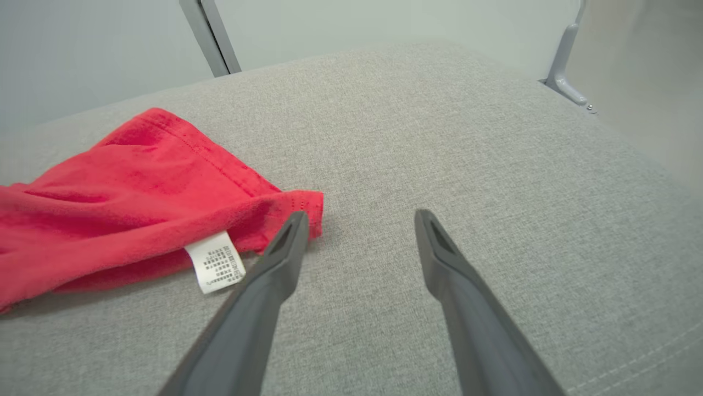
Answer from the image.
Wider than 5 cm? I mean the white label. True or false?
False
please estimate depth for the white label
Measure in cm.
15.9
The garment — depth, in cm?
17.5
